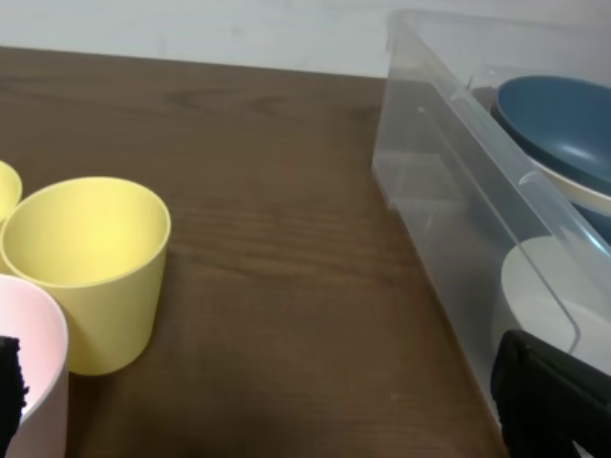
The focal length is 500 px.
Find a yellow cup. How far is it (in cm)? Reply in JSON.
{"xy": [87, 230], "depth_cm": 27.4}
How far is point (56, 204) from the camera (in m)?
0.258
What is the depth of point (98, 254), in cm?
28.3
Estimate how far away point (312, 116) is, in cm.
52.2
